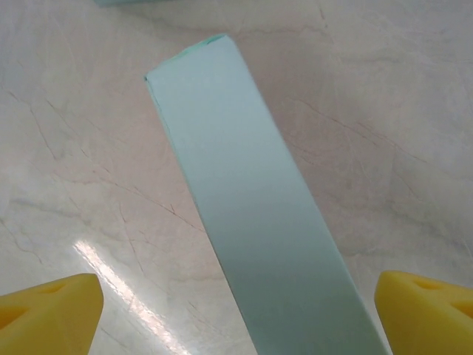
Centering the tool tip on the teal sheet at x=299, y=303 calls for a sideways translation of 0.022 meters to the right.
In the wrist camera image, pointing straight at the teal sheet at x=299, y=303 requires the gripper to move down.
